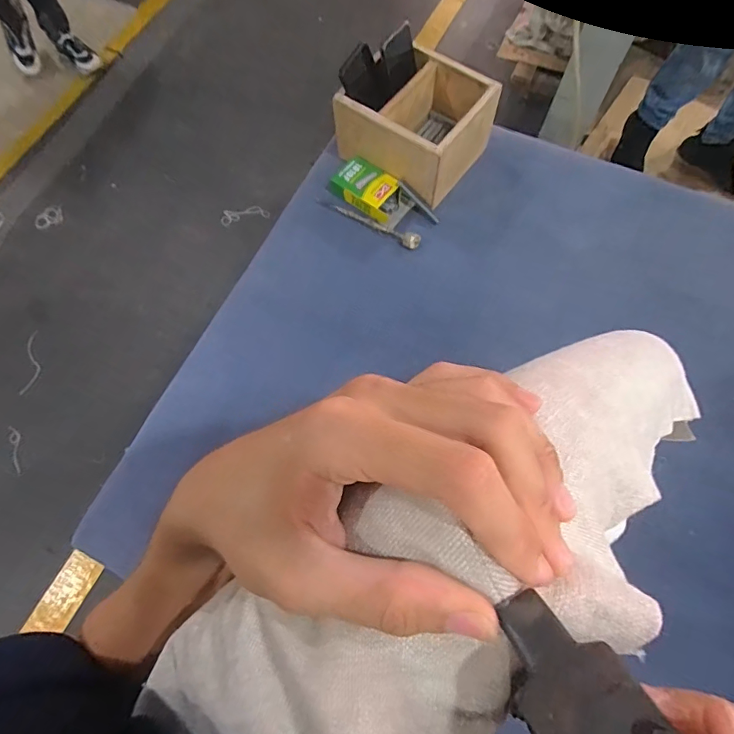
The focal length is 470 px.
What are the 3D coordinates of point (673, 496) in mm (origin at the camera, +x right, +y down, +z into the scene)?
(454, 191, 694)

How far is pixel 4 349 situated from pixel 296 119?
4.780 feet

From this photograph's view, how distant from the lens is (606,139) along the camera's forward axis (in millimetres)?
1555

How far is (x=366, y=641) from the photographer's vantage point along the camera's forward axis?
150 mm

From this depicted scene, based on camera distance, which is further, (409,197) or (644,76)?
(644,76)

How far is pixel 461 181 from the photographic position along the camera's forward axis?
885 millimetres

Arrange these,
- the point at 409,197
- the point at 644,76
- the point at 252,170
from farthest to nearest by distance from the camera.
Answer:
the point at 252,170
the point at 644,76
the point at 409,197

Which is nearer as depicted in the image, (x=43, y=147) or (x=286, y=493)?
(x=286, y=493)

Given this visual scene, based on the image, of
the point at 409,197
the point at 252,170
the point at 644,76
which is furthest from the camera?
the point at 252,170

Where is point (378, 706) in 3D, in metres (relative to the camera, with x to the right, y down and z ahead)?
(0.004, 0.104, 0.142)

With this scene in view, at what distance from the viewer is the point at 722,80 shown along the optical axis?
64.69 inches

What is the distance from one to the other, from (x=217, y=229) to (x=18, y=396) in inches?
35.68

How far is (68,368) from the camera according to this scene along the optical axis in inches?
64.55

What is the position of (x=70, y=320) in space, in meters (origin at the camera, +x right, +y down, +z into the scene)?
(-1.055, -0.166, 1.641)

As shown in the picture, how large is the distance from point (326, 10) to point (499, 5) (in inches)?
30.81

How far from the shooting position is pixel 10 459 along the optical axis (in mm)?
1553

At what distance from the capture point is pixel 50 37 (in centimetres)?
196.5

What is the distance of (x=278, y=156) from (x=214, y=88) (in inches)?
19.41

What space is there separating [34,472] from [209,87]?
1.734m

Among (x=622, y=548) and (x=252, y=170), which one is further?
(x=252, y=170)

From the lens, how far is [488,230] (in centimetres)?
83.4

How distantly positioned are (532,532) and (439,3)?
8.674 ft

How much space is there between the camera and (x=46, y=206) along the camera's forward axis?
181.0cm
